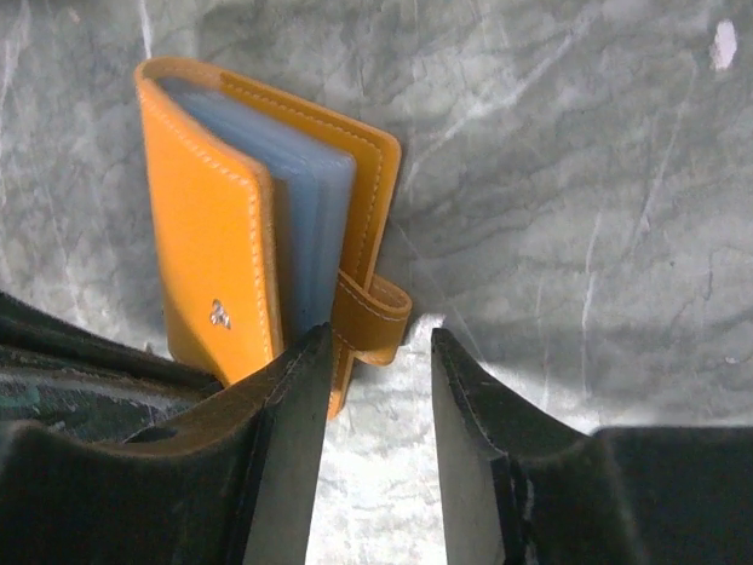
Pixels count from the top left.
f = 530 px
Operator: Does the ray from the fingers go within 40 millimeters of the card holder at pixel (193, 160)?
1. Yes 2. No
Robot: 2. No
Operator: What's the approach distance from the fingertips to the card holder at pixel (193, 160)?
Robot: 1.4 centimeters.
